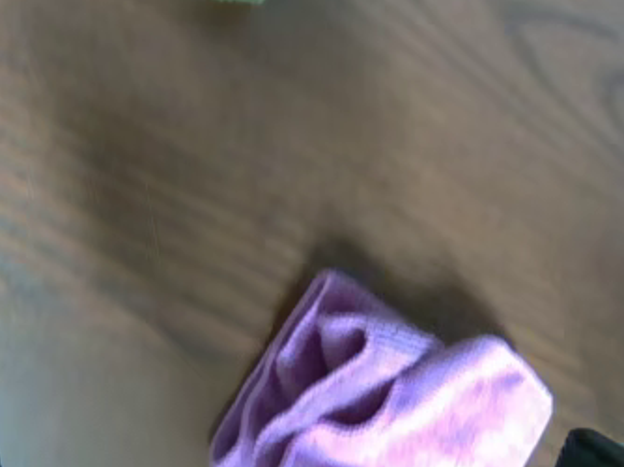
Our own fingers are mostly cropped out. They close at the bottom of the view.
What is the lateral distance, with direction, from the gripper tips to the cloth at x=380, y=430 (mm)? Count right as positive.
+46
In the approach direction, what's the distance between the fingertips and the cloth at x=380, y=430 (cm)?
12.2
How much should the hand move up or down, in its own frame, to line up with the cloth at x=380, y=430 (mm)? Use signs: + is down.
+110
